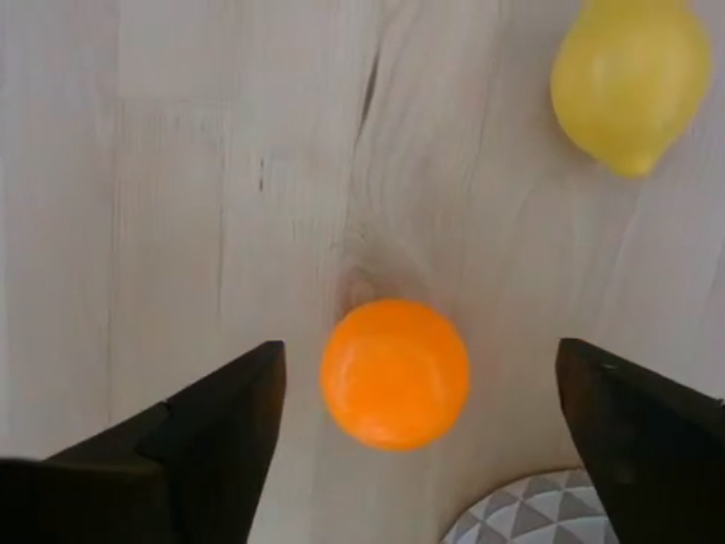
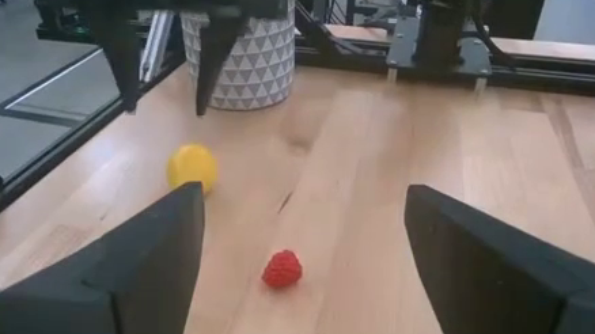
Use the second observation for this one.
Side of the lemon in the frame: left.
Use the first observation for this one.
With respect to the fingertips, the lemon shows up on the right side of the frame.
